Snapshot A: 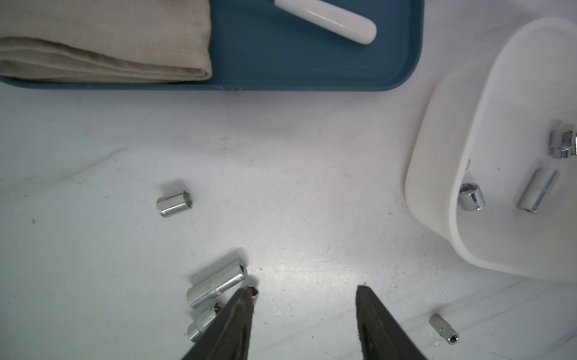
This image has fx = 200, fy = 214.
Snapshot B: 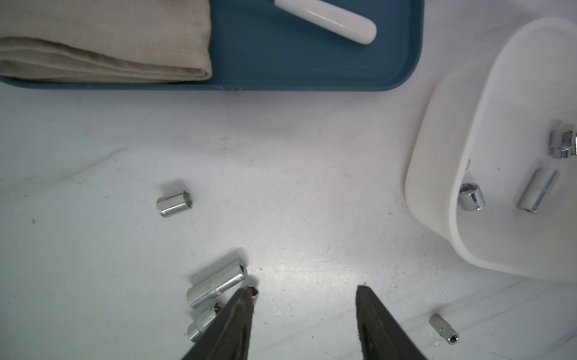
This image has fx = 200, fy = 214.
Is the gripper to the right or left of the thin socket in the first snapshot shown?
left
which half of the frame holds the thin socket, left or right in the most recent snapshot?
right
